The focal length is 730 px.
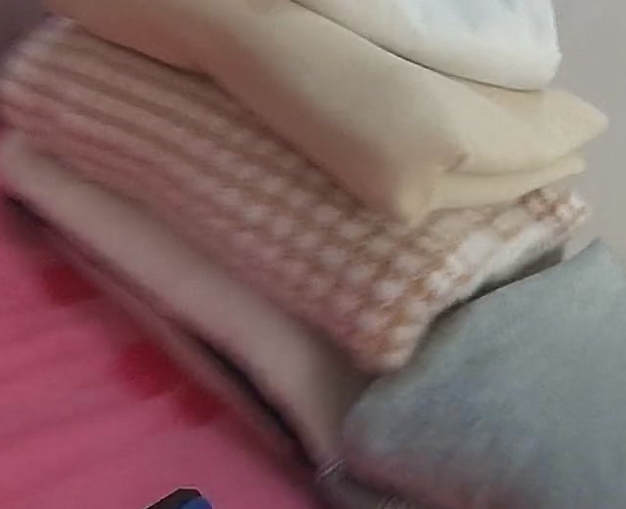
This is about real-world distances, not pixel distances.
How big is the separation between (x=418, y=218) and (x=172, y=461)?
0.488 feet

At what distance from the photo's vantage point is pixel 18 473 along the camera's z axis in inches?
10.14

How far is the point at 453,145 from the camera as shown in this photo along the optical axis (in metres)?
0.307

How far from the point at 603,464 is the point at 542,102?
220 millimetres

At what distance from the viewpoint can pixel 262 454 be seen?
0.325 metres

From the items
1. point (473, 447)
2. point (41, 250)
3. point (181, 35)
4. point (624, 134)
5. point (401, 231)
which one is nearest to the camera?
point (473, 447)

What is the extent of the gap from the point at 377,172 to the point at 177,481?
0.155 meters

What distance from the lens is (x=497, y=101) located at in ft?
1.134

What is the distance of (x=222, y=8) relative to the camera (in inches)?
13.43

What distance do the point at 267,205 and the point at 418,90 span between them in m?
0.088

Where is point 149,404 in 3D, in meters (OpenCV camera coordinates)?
(-0.077, 0.067, 0.330)

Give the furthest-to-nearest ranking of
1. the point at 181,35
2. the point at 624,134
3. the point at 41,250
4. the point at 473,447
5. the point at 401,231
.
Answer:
the point at 624,134 → the point at 41,250 → the point at 181,35 → the point at 401,231 → the point at 473,447

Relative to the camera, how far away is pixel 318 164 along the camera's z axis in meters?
0.331

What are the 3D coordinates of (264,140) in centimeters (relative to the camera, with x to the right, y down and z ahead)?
(-2.4, -5.4, 34.4)

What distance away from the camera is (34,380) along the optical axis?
1.030 ft

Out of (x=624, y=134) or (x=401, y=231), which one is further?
(x=624, y=134)

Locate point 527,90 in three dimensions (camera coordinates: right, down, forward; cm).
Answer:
(11.4, -9.1, 38.2)

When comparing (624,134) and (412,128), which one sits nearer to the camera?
(412,128)

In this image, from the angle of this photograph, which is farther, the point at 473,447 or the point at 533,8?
the point at 533,8

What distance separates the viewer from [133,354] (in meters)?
0.361

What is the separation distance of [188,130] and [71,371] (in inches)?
5.10

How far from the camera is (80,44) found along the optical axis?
0.397 meters

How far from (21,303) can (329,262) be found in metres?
0.167
